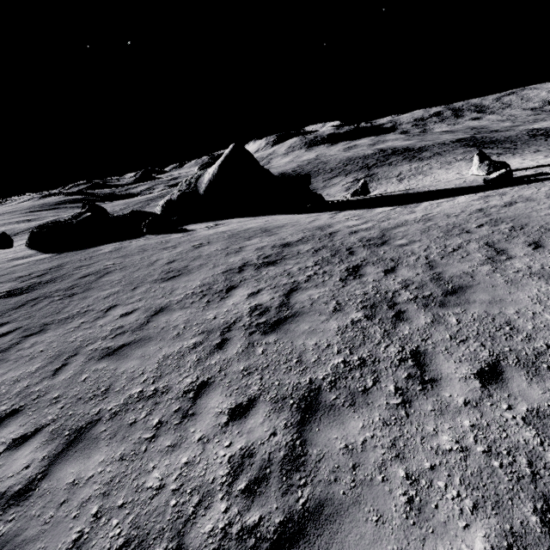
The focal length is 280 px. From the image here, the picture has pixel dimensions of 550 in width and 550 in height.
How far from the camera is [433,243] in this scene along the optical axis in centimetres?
936

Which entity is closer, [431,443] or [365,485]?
[365,485]

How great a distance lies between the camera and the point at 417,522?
301 cm

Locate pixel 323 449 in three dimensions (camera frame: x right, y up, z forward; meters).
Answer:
(0.69, -2.47, 3.90)

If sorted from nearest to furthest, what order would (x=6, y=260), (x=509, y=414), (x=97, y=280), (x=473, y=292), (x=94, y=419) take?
1. (x=509, y=414)
2. (x=94, y=419)
3. (x=473, y=292)
4. (x=97, y=280)
5. (x=6, y=260)

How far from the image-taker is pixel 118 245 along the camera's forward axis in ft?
57.5

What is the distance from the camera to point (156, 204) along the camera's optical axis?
63.4m

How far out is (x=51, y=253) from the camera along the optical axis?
63.5 feet

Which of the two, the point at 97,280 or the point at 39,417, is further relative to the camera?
the point at 97,280

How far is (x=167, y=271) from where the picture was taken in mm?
11461

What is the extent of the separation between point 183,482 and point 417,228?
11.1 m

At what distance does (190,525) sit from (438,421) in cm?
357

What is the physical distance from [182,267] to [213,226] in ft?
26.8

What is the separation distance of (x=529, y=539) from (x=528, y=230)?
9.23 metres

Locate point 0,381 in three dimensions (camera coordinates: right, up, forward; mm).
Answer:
(-6747, -2608, 6758)

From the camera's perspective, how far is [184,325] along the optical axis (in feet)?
24.6

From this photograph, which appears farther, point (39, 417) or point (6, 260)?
point (6, 260)

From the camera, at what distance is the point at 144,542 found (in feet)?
10.8

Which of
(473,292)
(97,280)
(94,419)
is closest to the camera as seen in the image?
(94,419)

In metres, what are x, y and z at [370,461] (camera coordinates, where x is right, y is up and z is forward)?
(1.27, -2.47, 3.64)

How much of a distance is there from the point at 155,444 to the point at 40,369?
4.66m

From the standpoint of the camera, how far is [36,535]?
3.59m

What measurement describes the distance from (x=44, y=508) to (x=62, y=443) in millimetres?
1074
